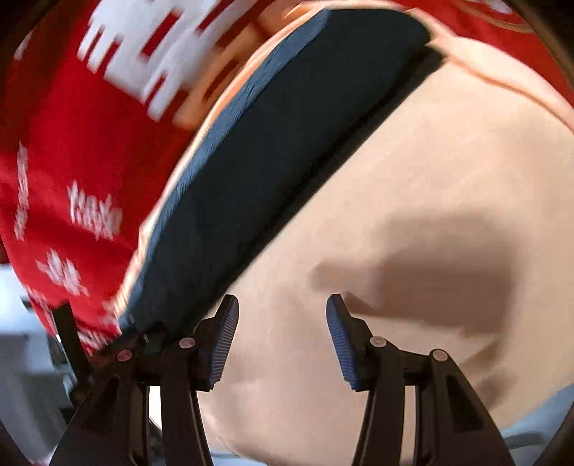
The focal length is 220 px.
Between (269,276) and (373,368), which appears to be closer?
(373,368)

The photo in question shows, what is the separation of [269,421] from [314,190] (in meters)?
0.210

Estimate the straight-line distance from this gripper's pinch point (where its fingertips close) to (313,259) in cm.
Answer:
3.9

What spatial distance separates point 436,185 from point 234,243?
15.6 centimetres

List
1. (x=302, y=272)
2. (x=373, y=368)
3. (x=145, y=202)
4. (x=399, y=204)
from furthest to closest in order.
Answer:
(x=145, y=202) → (x=302, y=272) → (x=399, y=204) → (x=373, y=368)

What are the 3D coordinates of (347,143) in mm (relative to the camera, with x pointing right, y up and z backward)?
(46, 70, -138)

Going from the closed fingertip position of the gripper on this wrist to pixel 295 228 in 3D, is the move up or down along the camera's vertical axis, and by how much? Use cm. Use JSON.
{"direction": "up", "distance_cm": 4.8}

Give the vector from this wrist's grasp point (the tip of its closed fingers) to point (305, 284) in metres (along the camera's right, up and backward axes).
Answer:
(0.015, 0.007, -0.024)

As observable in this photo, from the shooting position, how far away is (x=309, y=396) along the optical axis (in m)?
0.139

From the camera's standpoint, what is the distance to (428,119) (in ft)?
0.337

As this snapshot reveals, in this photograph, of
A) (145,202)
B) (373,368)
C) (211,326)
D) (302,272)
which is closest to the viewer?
(373,368)

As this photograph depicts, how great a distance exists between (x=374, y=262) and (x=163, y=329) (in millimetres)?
225

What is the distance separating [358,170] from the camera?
134 mm

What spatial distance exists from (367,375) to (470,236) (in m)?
0.094

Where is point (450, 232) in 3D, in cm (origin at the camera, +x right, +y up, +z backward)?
(9.4, 0.6, -9.7)

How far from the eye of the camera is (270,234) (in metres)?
0.174

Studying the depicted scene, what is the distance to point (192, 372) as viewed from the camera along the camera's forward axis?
0.063 meters

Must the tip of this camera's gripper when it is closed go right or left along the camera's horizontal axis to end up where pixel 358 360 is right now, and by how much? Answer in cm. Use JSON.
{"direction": "right", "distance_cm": 2.6}

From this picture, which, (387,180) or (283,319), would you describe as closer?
(387,180)

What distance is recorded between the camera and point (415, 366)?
62 millimetres

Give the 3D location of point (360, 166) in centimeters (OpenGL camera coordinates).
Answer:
(5.2, 5.1, -13.4)

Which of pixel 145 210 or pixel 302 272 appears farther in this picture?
pixel 145 210

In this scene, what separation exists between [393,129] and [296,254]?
113 mm

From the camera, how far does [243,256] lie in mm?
189

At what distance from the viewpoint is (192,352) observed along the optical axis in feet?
0.229

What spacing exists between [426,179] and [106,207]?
0.473 m

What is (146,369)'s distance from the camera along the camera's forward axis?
0.061 meters
